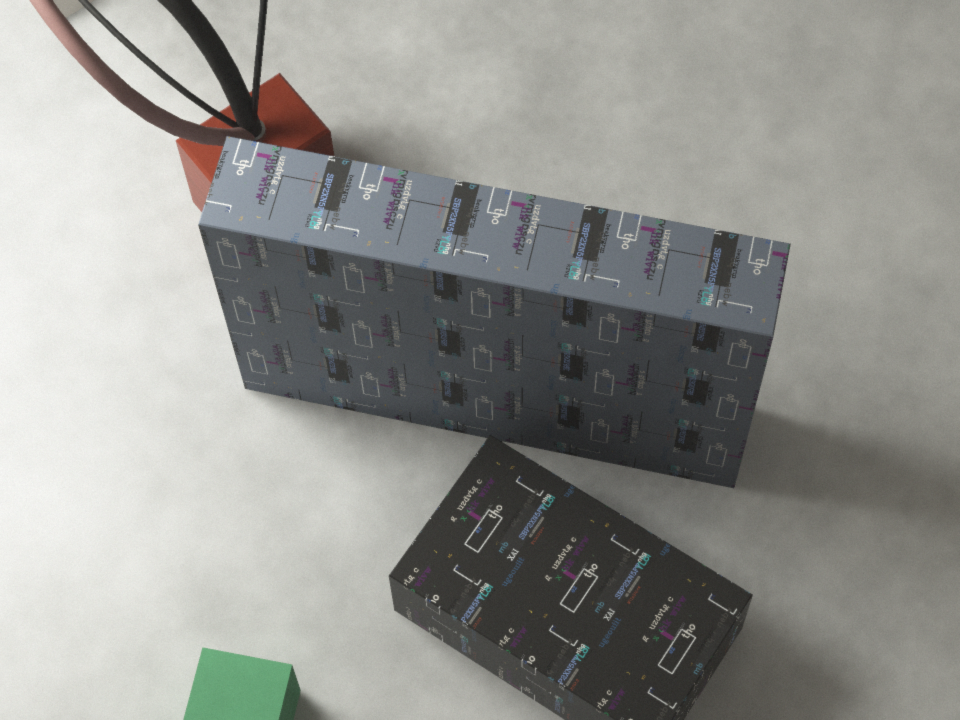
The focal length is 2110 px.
2000 mm: is the surface at (321, 228) farther than that from the camera?
a) Yes b) No
Answer: b
500 mm: is the box located at (566, 595) farther than that from the camera?
a) No b) Yes
Answer: b
600 mm: is the surface at (423, 196) farther than that from the camera?
a) Yes b) No
Answer: a
